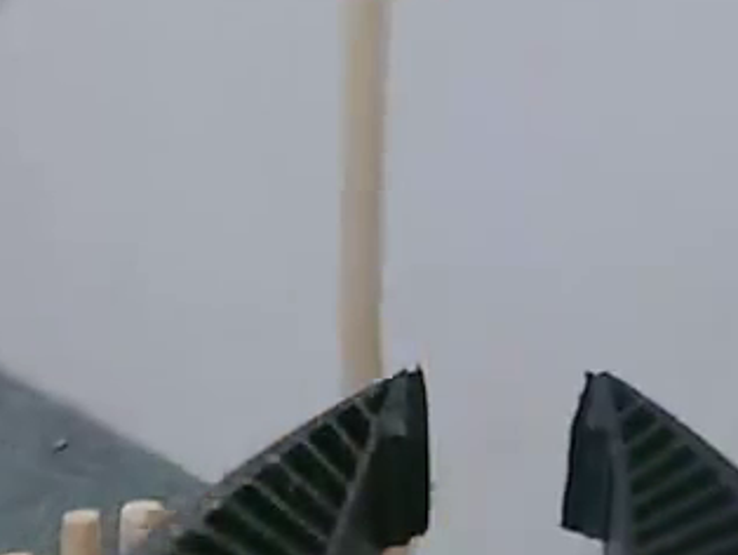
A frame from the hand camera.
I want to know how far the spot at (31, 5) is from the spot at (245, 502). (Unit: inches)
16.8

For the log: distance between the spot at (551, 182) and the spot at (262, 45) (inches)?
5.2

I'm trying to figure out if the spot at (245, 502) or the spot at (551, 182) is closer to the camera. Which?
spot at (245, 502)

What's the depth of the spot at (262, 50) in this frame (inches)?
16.4

